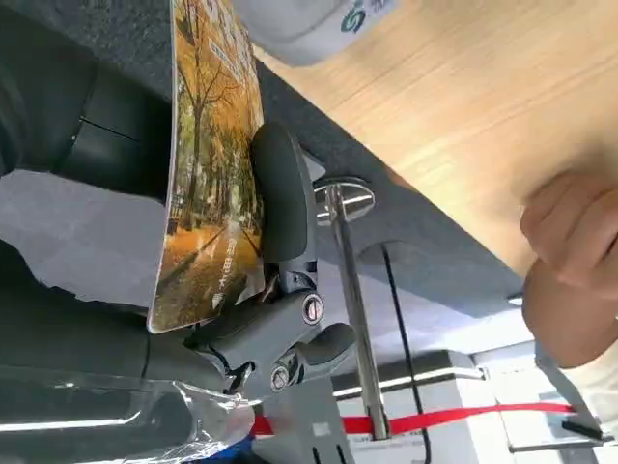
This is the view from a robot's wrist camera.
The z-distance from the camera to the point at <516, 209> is 14.0 in.
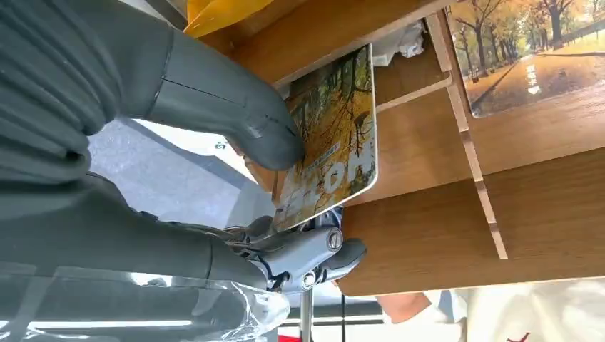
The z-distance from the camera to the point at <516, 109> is 6.3 in.
